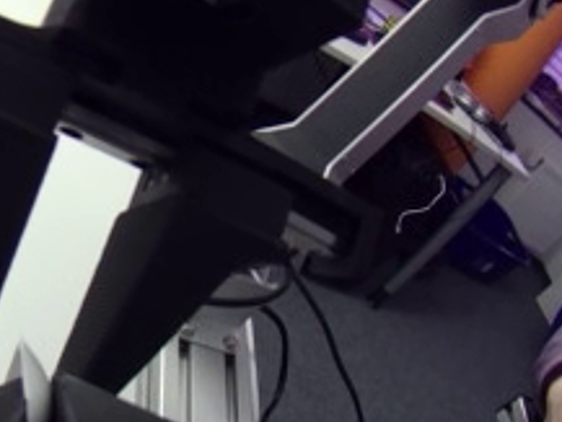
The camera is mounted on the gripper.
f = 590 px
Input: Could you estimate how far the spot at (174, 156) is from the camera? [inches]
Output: 5.5 inches
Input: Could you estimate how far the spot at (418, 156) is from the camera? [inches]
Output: 70.1 inches
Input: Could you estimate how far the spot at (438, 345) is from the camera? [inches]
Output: 86.0 inches
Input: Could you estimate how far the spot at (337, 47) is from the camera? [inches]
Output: 55.3 inches
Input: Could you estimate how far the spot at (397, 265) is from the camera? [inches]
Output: 81.3 inches
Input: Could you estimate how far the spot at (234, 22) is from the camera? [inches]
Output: 4.6 inches
